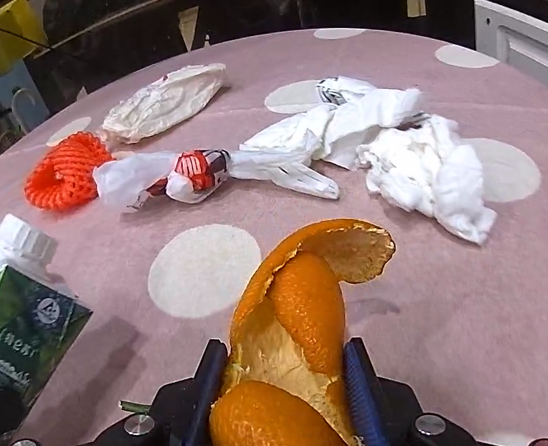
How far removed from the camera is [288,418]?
3.14 inches

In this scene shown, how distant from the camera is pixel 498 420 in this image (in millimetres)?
123

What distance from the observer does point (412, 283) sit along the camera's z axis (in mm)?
182

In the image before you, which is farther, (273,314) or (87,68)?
(87,68)

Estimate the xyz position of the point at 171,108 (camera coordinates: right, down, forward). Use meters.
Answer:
(-0.100, -0.112, 0.373)

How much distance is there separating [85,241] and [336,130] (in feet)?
0.64

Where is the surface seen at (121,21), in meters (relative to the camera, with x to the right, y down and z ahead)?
(-0.477, -0.631, 1.073)

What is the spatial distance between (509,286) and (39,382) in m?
0.21

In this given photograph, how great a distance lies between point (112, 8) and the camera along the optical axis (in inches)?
42.90

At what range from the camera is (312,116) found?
0.26 m

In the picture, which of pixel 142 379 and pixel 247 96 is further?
pixel 247 96

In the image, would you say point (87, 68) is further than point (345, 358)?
Yes

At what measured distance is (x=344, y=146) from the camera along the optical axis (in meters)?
0.25

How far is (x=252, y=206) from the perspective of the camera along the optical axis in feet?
0.83

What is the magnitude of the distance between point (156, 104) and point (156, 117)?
0.050 feet

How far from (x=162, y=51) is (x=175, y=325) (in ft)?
3.89

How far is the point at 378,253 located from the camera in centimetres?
14.5
